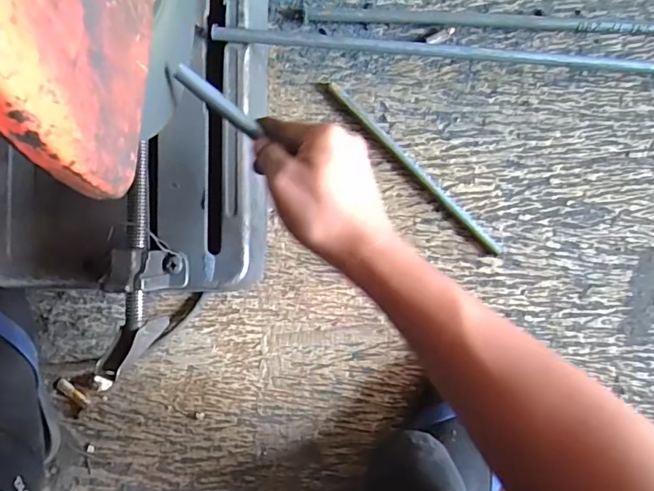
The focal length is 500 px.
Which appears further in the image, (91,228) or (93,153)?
(91,228)

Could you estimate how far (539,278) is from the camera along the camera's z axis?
1.724ft

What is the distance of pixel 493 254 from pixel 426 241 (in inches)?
2.79

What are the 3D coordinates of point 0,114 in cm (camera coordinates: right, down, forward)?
(-10.9, -4.4, 16.5)

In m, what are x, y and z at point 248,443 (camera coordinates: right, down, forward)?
(-0.083, 0.209, 0.524)

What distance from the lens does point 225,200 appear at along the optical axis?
0.460 m

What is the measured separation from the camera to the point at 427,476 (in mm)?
327

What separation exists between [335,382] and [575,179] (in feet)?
1.089

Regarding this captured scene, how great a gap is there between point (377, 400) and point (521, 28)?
42.4cm

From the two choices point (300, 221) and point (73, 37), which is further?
point (300, 221)

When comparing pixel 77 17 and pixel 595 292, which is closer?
pixel 77 17

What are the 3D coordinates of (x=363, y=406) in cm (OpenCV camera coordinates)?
(3.9, 17.0, 52.5)

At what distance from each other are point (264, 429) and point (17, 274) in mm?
286

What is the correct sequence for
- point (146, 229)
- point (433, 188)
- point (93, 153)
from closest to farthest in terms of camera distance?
point (93, 153), point (146, 229), point (433, 188)

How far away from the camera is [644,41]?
52.6 cm

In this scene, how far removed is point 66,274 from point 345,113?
1.046 feet

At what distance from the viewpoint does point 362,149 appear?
336mm

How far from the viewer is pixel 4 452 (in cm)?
43.1

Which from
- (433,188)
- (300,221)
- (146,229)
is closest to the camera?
(300,221)

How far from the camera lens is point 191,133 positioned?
45.3 cm

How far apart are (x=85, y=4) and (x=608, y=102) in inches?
20.46

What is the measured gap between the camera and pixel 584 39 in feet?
1.730

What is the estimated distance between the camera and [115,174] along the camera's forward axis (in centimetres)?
22.3
